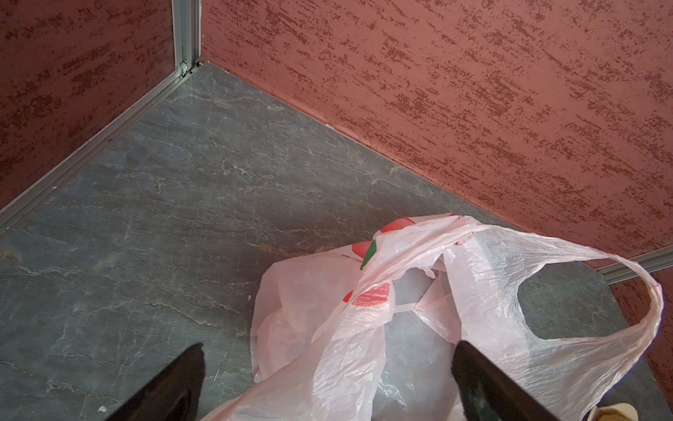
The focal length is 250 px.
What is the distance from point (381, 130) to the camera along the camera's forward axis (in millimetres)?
553

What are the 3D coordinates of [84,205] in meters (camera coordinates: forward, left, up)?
(0.272, 0.281, 0.006)

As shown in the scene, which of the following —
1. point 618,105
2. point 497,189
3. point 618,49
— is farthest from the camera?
point 497,189

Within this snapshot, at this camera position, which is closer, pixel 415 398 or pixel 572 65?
pixel 415 398

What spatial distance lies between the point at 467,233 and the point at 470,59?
0.32 m

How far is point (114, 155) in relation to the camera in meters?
0.31

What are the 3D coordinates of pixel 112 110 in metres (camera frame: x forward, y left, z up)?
(0.381, 0.348, 0.145)

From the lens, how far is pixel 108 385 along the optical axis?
8.31 inches

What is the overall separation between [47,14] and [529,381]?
2.085ft

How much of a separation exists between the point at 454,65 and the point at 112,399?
59.8 cm

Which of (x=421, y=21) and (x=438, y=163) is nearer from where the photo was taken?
(x=421, y=21)

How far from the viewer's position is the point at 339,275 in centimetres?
24.6

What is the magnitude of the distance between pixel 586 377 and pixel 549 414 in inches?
12.10

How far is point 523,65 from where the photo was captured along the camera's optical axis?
1.389 ft

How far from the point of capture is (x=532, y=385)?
28.8 cm

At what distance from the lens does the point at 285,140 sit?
0.46 m

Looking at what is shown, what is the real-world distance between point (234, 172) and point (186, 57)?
0.28 metres

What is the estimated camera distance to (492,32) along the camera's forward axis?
15.68 inches

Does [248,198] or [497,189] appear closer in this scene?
[248,198]

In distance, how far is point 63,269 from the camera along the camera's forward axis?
23.7 centimetres

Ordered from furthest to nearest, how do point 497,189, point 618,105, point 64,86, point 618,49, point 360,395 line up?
point 497,189, point 618,105, point 618,49, point 64,86, point 360,395

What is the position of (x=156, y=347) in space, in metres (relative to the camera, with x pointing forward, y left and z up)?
(0.238, 0.175, -0.125)

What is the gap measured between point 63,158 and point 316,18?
0.42m
